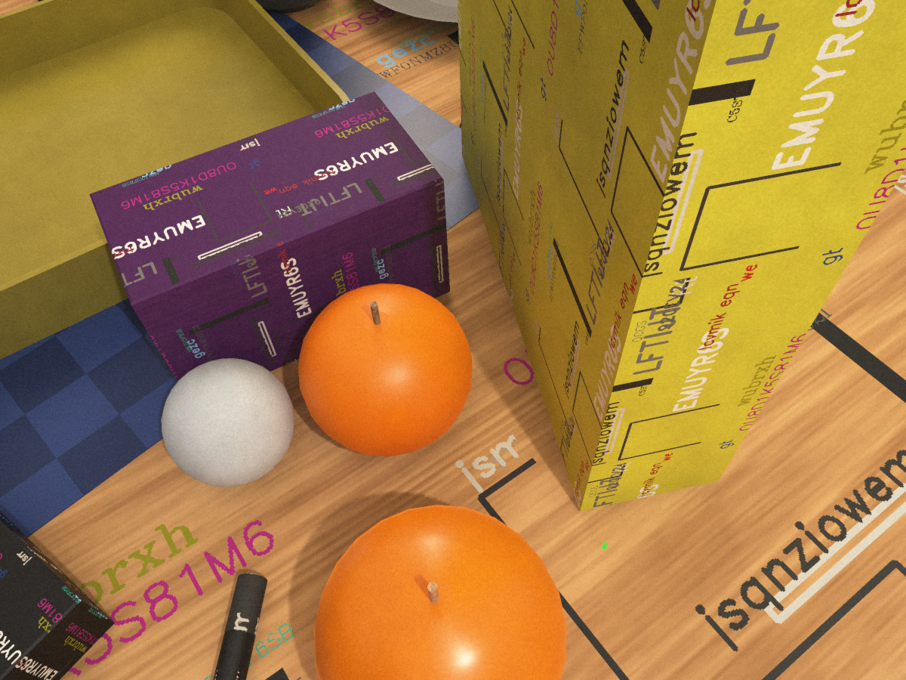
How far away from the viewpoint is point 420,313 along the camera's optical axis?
0.270 m

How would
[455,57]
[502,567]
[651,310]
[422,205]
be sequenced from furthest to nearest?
[455,57]
[422,205]
[502,567]
[651,310]

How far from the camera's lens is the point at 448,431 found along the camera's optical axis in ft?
1.009

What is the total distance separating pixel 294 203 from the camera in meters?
0.286

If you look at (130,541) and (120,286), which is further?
(120,286)

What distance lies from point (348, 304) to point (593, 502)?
11.6 centimetres

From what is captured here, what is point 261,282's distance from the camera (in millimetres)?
284

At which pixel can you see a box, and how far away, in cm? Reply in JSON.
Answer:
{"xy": [275, 233], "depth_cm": 27.7}

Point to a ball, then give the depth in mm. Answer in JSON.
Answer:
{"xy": [227, 422], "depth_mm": 263}

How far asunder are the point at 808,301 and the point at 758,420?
0.120 m

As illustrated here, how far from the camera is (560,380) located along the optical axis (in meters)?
0.275

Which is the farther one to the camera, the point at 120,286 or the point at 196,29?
the point at 196,29

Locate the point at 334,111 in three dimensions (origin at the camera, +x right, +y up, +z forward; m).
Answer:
(-0.049, 0.095, 0.316)

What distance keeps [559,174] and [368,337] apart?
0.086m

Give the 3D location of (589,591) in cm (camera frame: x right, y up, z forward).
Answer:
(4.8, -8.9, 26.9)

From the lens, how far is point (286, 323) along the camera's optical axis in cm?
30.8

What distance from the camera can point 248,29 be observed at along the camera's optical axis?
458mm

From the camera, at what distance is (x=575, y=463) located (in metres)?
0.277

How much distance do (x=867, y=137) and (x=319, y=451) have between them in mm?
222
